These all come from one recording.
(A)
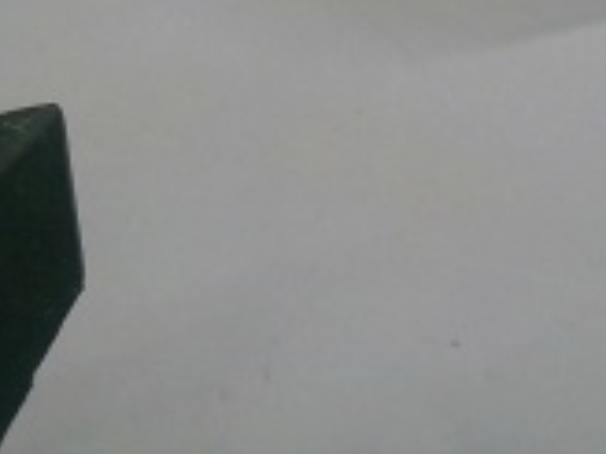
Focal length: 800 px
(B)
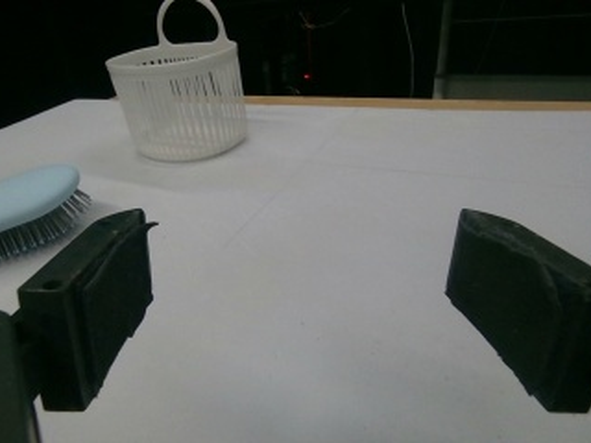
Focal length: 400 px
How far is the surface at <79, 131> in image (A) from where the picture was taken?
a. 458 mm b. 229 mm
b
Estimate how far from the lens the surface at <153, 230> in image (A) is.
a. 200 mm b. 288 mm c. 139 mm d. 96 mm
a
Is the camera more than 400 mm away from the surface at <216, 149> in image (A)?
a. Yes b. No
b
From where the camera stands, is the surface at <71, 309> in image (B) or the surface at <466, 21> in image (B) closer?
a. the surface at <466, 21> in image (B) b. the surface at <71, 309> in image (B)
b
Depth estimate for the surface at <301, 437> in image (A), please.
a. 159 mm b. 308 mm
a
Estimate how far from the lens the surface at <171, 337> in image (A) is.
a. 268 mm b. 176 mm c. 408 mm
b
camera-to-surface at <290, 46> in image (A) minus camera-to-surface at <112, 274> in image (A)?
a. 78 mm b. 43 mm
a
